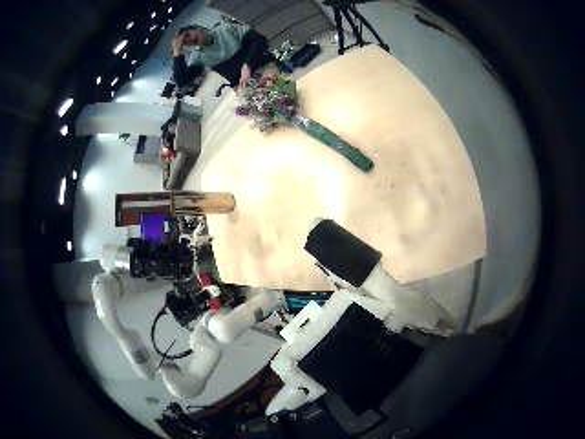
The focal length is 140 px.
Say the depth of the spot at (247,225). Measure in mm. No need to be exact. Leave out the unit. 601
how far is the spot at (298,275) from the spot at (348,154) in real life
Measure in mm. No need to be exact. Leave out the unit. 408
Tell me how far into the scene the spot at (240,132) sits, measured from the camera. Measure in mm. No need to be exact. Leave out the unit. 603
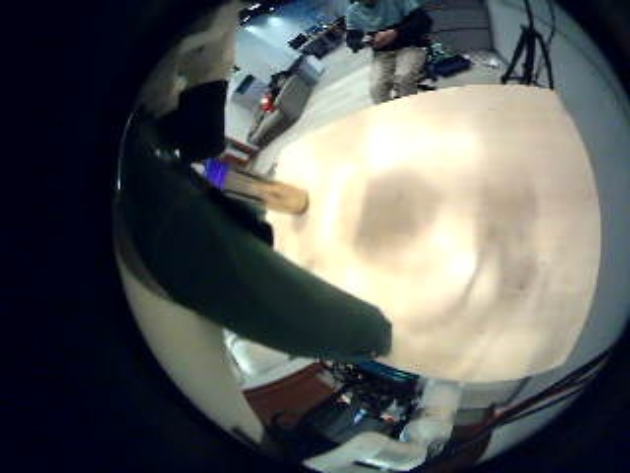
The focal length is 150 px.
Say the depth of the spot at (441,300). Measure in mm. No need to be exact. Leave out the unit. 249
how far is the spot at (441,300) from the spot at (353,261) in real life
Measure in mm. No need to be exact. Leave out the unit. 227
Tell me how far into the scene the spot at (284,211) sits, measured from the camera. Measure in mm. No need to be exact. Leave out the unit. 440
